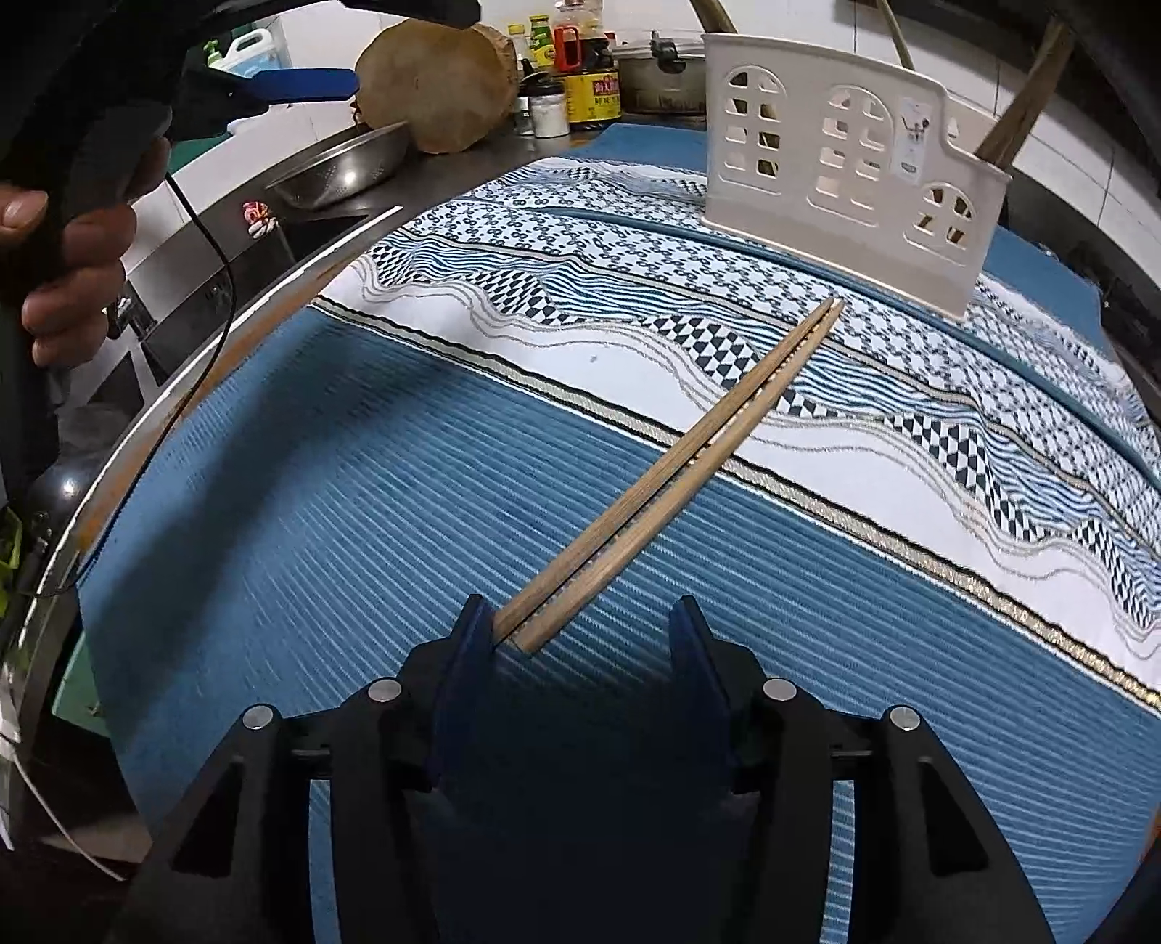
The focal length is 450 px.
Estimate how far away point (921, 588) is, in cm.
11.8
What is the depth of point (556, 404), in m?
0.181
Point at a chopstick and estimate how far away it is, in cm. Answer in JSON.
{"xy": [768, 381], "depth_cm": 17.6}
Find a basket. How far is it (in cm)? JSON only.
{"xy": [836, 162], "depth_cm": 16.7}
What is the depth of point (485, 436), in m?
0.177
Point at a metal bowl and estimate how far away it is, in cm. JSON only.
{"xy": [324, 178], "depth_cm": 48.4}
